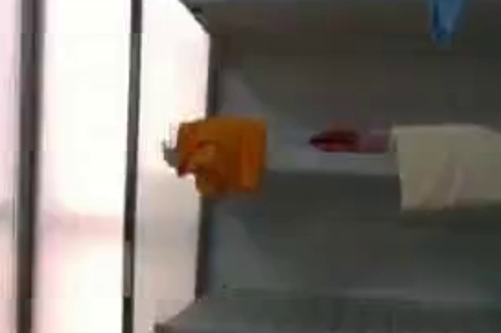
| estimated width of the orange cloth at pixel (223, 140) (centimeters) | 17.6 |
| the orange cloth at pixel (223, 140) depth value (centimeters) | 119.3 |
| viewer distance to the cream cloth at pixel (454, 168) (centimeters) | 112.7 |
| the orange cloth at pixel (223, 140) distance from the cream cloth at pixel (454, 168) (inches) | 17.3 |
